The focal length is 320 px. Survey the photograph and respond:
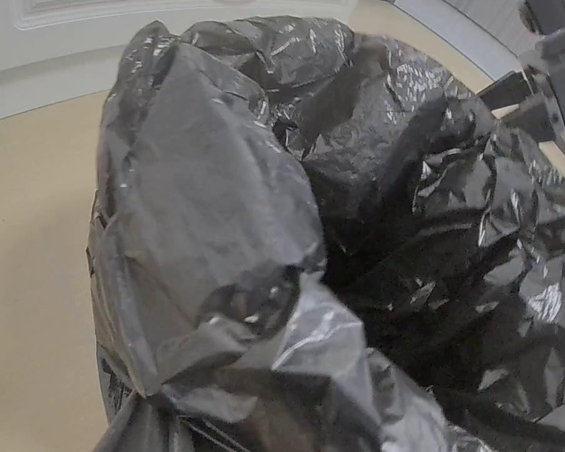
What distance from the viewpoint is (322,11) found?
0.66 metres

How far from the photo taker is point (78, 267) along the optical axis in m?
0.27

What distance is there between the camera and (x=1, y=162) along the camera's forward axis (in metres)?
0.28

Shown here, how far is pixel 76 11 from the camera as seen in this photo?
0.28m

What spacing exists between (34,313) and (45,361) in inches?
1.80

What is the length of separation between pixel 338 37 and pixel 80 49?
1.159 ft

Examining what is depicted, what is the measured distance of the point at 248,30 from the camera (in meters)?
0.12

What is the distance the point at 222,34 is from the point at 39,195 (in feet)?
0.98

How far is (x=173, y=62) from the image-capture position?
0.08 metres

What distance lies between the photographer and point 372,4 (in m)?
1.70

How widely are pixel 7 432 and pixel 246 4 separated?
2.146ft

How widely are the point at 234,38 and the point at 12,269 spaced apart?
0.29 metres

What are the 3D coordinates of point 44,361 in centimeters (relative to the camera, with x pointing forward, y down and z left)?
(20.9, 11.9, 19.0)

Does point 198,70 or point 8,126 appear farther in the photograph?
point 8,126

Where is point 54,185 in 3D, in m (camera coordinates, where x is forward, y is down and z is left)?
(0.298, -0.047, 0.251)

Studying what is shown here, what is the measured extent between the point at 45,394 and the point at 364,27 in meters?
1.50

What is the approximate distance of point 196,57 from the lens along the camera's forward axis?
0.09 m

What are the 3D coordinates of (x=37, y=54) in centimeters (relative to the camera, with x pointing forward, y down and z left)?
(28.1, -21.5, 27.7)

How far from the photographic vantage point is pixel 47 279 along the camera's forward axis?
0.801ft
